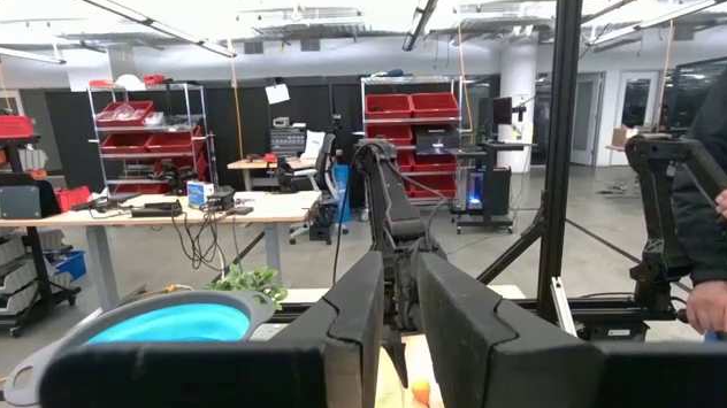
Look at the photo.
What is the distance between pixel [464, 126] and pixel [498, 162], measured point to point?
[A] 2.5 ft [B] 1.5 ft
[A]
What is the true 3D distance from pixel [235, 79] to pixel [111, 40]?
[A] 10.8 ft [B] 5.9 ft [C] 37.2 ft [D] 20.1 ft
[B]
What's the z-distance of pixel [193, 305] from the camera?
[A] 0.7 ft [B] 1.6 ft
[B]
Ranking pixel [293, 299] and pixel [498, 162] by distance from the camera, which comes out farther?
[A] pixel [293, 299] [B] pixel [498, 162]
[B]
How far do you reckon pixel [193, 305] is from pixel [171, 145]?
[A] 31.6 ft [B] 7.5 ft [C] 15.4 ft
[C]
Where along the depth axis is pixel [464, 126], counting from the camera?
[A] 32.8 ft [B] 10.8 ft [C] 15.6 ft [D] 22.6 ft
[C]
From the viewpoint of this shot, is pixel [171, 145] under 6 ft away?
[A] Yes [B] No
[B]
